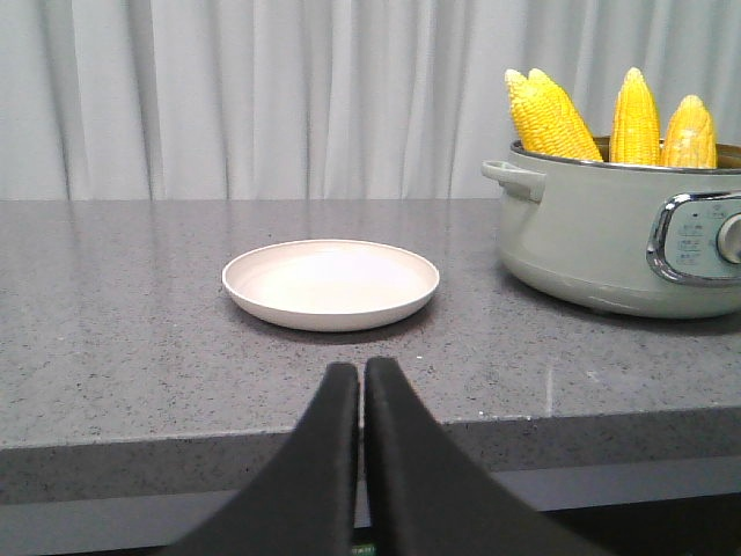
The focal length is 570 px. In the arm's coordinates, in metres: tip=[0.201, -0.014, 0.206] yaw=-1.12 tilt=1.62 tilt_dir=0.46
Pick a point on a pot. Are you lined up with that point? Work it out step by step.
Pot: at (618, 238)
Going straight down, the gripper lands: below the image
Offset right in the image ≈ 0.218 m
Offset up in the image ≈ 0.337 m
Image right, in the arm's axes = (cos(yaw), sin(yaw)) = (cos(-1.12), sin(-1.12)) = (0.436, -0.900)
Image up, in the arm's axes = (-sin(yaw), cos(yaw)) = (0.900, 0.436)
Move = offset right × image right + offset up × image up = 0.218 × (0.436, -0.900) + 0.337 × (0.900, 0.436) = (0.398, -0.049) m
Goal = tip + move = (0.201, -0.014) + (0.398, -0.049) = (0.599, -0.063) m
Length of the move = √(0.398² + (-0.049)²) = 0.401 m
Lined up (within 0.02 m)? 0.401 ≥ 0.02, so no
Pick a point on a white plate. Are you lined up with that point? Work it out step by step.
White plate: at (313, 284)
Going straight down, the gripper lands: below the image
Offset right in the image ≈ -0.031 m
Offset up in the image ≈ 0.412 m
Image right, in the arm's axes = (cos(yaw), sin(yaw)) = (cos(-1.12), sin(-1.12)) = (0.436, -0.900)
Image up, in the arm's axes = (-sin(yaw), cos(yaw)) = (0.900, 0.436)
Move = offset right × image right + offset up × image up = -0.031 × (0.436, -0.900) + 0.412 × (0.900, 0.436) = (0.357, 0.208) m
Goal = tip + move = (0.201, -0.014) + (0.357, 0.208) = (0.558, 0.194) m
Length of the move = √(0.357² + 0.208²) = 0.413 m
Lined up (within 0.02 m)? 0.413 ≥ 0.02, so no
